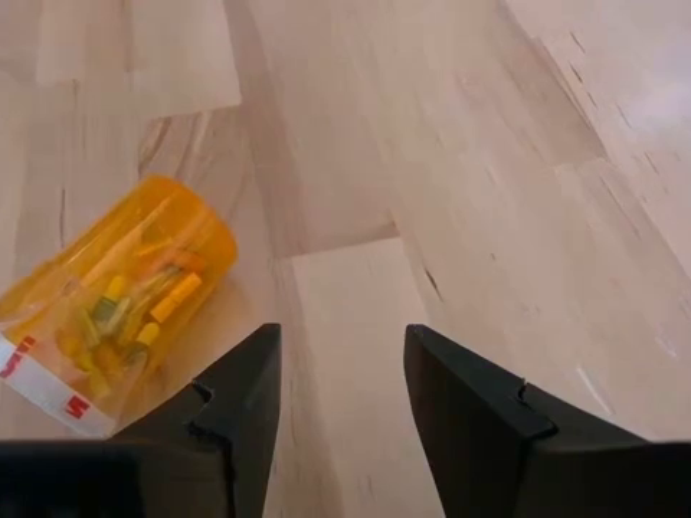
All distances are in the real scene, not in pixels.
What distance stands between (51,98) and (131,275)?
128 mm

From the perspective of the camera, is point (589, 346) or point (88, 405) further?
point (589, 346)

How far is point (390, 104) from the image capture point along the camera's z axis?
19.8cm

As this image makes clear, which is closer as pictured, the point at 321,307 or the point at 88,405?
the point at 88,405

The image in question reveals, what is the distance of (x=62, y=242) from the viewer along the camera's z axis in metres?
0.16

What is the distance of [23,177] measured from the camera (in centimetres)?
16.9

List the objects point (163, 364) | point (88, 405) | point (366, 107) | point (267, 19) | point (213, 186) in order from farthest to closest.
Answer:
1. point (267, 19)
2. point (366, 107)
3. point (213, 186)
4. point (163, 364)
5. point (88, 405)

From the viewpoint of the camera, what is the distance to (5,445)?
0.03 metres

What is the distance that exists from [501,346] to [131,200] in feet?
0.39

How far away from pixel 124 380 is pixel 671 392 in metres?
0.15

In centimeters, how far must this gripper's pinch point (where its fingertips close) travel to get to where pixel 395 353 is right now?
3.9

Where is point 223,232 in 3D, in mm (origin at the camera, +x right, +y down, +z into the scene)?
(-37, -8, 135)

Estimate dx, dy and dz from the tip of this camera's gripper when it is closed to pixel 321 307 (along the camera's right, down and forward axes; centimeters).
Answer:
(-0.9, -0.4, 4.1)

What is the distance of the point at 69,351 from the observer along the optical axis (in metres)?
0.10

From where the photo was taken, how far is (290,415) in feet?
0.44

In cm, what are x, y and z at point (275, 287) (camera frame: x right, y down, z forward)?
(-2.4, 0.9, 15.3)

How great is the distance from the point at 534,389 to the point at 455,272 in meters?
0.09

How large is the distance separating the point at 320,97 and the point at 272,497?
0.15 metres

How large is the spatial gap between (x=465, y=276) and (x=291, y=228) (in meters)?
0.06

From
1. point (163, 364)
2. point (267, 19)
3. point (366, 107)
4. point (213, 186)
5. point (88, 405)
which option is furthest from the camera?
point (267, 19)

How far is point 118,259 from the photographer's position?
0.12m

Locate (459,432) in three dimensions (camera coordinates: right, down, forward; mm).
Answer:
(19, 29, 78)

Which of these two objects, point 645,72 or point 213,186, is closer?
point 213,186

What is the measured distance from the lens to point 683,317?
15.6cm

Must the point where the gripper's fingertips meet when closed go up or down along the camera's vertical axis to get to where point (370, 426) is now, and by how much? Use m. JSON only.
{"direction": "down", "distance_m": 0.029}

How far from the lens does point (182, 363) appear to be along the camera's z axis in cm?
13.8

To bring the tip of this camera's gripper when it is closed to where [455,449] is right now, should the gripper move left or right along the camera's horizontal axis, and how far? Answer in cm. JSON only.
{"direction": "right", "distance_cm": 1.8}
